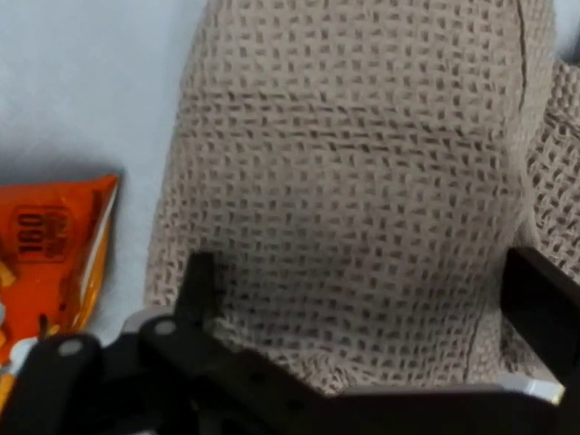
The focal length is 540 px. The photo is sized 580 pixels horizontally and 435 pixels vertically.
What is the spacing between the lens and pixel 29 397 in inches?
3.50

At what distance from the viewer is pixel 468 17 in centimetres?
13.5

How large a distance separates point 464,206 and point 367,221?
0.025 meters

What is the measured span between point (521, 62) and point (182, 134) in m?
0.091

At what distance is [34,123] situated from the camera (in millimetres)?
170

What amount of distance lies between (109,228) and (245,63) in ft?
0.267

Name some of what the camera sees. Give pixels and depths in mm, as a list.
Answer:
- cloth (342,173): 138 mm

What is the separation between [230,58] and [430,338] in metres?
0.092

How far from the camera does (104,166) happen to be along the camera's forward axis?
17.7 centimetres

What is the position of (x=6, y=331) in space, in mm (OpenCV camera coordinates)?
(-84, 34, 155)

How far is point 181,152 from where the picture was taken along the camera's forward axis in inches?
5.87

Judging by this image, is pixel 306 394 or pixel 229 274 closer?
pixel 306 394

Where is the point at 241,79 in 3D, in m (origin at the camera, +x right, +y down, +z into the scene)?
(-0.013, -0.037, 0.141)

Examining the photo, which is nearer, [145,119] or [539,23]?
[539,23]

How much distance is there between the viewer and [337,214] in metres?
0.139

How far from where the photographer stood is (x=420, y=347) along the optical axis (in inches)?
5.81

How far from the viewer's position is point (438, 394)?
3.70 inches

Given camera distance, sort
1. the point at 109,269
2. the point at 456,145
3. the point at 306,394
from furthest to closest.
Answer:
the point at 109,269 → the point at 456,145 → the point at 306,394
